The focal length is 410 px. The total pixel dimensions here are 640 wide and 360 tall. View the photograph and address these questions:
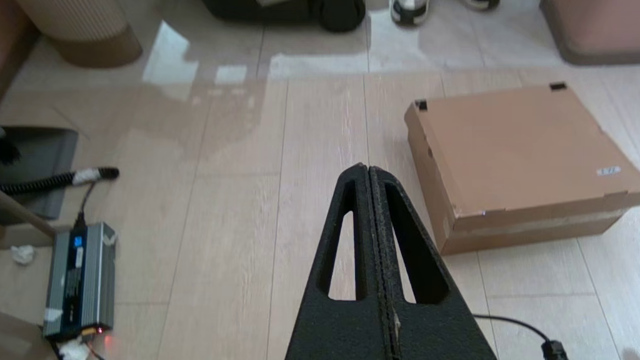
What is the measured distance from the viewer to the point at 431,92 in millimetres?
1046

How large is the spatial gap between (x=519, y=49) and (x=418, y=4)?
304mm

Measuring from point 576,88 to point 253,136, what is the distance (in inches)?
32.41

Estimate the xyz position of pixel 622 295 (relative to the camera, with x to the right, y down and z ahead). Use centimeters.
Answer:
(56.4, 21.5, 72.6)

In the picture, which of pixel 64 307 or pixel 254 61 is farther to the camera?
pixel 254 61

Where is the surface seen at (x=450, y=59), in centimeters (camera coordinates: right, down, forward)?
(35.5, -32.7, 110.4)

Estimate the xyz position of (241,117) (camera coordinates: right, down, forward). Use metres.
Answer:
(-0.200, -0.159, 1.053)

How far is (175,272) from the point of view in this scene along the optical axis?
83.4 cm

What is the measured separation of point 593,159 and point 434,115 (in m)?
0.301

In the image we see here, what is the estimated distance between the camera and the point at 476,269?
78.1cm

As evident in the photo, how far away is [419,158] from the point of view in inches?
33.93

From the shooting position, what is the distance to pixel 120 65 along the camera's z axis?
120.0cm

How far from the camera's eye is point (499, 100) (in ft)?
2.772

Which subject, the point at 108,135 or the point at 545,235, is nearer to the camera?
the point at 545,235

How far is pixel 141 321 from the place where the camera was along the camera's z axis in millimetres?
782

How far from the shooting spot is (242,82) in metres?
1.124

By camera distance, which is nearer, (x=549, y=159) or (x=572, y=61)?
(x=549, y=159)

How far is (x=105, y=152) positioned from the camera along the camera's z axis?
1.028 meters

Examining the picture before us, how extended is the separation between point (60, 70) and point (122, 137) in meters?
0.368

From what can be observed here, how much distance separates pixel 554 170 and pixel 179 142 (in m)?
0.833

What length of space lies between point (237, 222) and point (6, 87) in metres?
0.855
